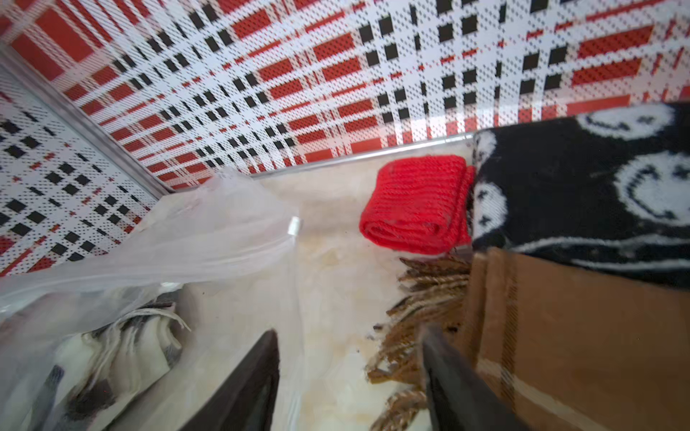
In the real scene, pixel column 248, row 378 and pixel column 584, row 148 are separated by 32cm, point to point.
Pixel column 524, row 18 lies at a distance from pixel column 81, row 141 of about 92cm.
Looking through the camera, pixel column 584, row 148 is about 23cm away.
